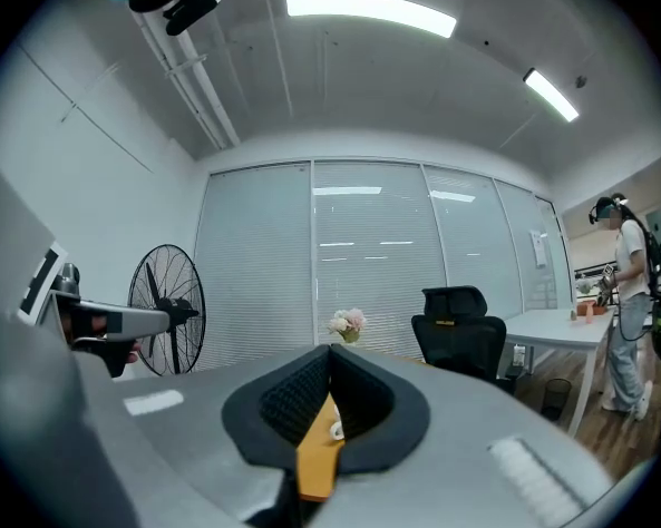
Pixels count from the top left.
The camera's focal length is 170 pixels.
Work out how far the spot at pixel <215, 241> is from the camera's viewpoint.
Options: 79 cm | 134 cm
134 cm
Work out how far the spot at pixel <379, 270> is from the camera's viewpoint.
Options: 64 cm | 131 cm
131 cm
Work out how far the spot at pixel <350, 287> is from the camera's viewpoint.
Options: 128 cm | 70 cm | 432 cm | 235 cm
128 cm
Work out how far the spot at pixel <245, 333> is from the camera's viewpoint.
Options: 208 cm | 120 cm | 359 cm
120 cm
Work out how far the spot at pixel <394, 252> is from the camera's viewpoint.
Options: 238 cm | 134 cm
134 cm
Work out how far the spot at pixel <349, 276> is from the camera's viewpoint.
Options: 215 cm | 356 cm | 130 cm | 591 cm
130 cm
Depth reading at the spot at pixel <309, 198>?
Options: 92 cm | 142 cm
142 cm
